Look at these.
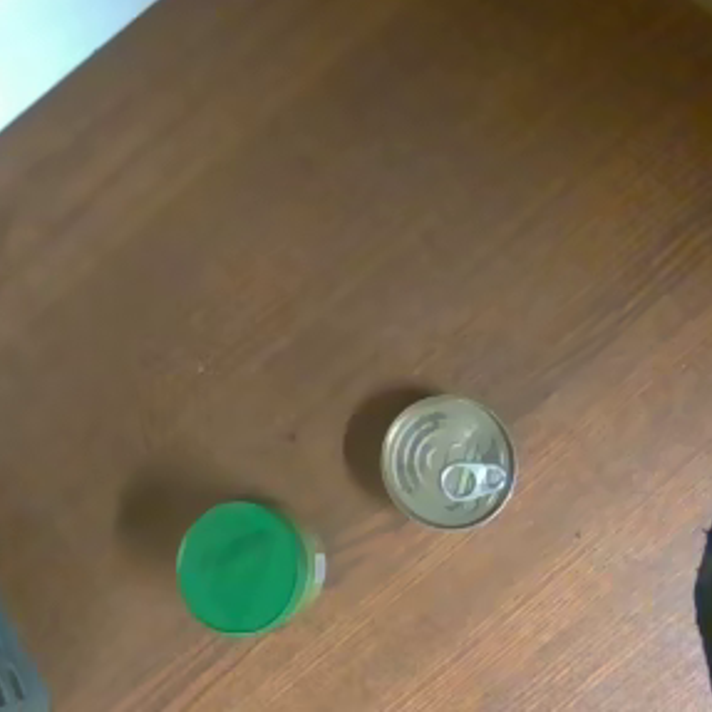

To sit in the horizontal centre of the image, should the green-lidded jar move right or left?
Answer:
right
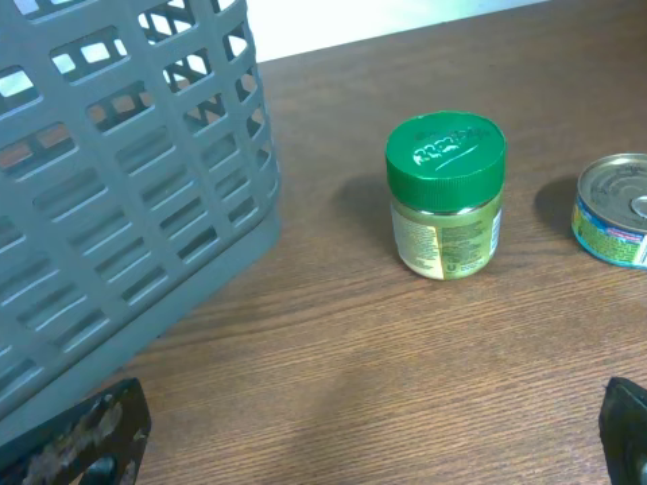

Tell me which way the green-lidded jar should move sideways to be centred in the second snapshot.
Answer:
left
